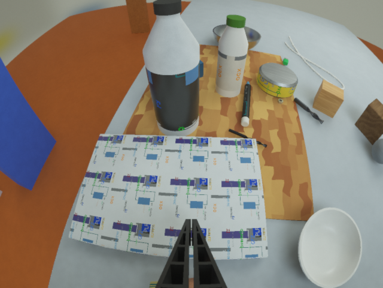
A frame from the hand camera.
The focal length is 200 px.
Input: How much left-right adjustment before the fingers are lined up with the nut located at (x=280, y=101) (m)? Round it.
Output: Right 0.17 meters.
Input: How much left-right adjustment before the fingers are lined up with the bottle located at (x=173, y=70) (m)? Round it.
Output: Left 0.02 meters.
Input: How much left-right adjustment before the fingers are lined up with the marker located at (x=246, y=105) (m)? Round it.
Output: Right 0.09 meters.
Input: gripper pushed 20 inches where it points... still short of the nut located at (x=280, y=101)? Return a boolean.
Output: False
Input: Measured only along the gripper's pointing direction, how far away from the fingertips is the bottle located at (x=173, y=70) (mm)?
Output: 47 millimeters.
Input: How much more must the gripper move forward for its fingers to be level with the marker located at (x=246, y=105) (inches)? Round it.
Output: 6 inches.
